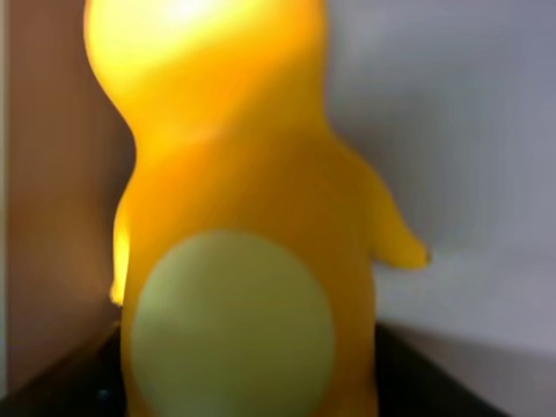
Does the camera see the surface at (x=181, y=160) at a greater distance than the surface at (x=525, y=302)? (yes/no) No
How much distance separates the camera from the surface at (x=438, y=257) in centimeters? The distance from the camera to the surface at (x=438, y=257) comes out to 13.3 cm.
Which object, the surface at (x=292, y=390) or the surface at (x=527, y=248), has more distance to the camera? When the surface at (x=292, y=390) and the surface at (x=527, y=248) are compared by camera distance, the farther is the surface at (x=527, y=248).
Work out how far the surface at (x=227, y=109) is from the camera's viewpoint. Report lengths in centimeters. The surface at (x=227, y=109) has a depth from the camera of 8.2 cm.
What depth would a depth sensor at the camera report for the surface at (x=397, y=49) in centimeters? The distance from the camera to the surface at (x=397, y=49) comes out to 12.7 cm.
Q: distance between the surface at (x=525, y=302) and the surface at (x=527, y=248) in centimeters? The surface at (x=525, y=302) and the surface at (x=527, y=248) sit about 1.8 cm from each other.
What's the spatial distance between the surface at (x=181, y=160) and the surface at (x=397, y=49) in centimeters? The vector from the surface at (x=181, y=160) to the surface at (x=397, y=49) has a length of 8.7 cm.
